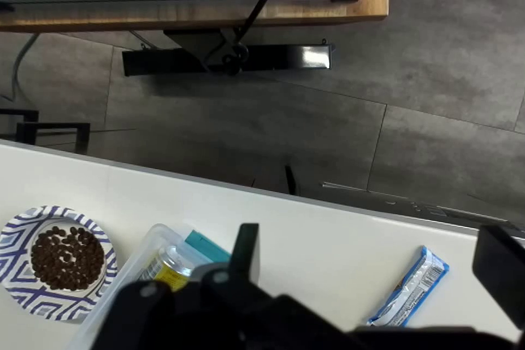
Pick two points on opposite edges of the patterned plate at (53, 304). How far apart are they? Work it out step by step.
Real size ≈ 14.6 cm
Opposite edges: (21, 306), (85, 216)
Apparent size = √((85 - 21)² + (306 - 216)²) = 110 px
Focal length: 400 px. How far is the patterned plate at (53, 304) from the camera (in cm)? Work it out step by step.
Distance = focal length × real size / apparent size = 400 × 14.6 / 110 = 53.1 cm
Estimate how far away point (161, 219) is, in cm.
53.3
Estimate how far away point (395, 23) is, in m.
1.32
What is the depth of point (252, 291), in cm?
10.9
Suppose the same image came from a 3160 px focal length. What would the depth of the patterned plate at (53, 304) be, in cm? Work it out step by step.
Distance = focal length × real size / apparent size = 3160 × 14.6 / 110 = 419.4 cm
